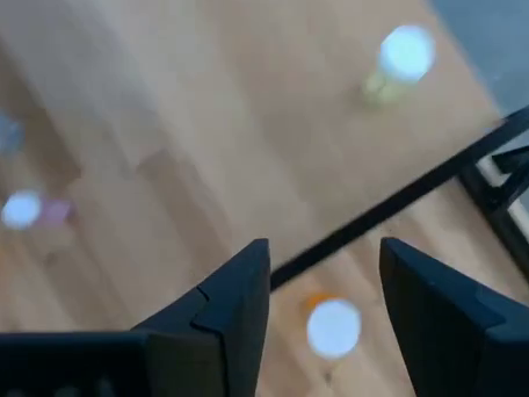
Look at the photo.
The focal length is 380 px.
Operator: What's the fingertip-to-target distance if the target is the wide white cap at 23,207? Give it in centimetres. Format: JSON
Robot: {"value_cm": 31.4}
